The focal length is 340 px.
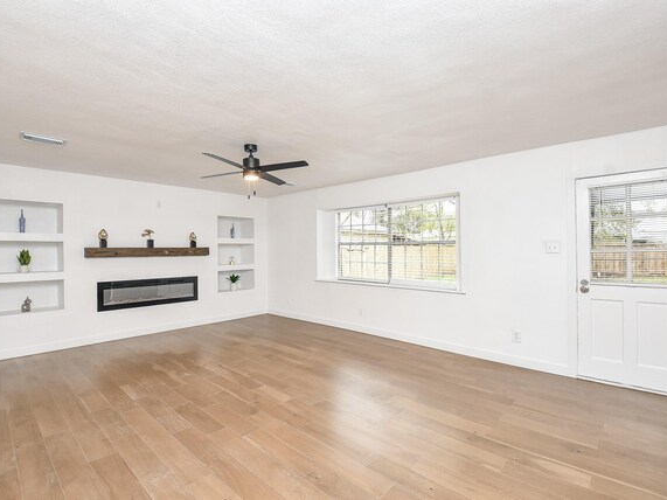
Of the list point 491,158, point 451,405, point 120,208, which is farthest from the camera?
point 120,208

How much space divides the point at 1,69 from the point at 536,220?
4829mm

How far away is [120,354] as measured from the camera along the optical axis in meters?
4.50

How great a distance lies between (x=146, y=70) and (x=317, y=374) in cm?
315

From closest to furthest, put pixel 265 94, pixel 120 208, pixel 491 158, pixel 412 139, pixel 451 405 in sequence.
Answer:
1. pixel 265 94
2. pixel 451 405
3. pixel 412 139
4. pixel 491 158
5. pixel 120 208

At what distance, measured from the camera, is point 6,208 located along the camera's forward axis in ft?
15.2

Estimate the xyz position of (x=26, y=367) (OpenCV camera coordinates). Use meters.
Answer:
(-3.67, 1.40, 4.01)

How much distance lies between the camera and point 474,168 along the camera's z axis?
14.6ft

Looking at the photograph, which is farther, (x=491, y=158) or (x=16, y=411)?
(x=491, y=158)

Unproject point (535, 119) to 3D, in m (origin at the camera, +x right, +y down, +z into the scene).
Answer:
(1.78, -1.15, 3.09)

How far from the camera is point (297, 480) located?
2.06 metres

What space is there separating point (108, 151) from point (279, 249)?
12.3 feet

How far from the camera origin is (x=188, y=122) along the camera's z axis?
2983 millimetres

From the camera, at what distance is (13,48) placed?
6.14ft

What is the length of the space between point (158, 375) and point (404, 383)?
2659 millimetres

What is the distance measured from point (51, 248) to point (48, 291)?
0.63 m

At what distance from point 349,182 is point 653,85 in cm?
389

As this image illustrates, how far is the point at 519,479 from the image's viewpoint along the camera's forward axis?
6.80 feet

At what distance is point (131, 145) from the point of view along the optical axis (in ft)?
11.9

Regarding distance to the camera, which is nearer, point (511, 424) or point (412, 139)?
point (511, 424)

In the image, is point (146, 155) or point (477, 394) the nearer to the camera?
point (477, 394)

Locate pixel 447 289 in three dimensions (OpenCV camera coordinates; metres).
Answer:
(1.60, 0.55, 4.89)

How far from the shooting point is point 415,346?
490 cm
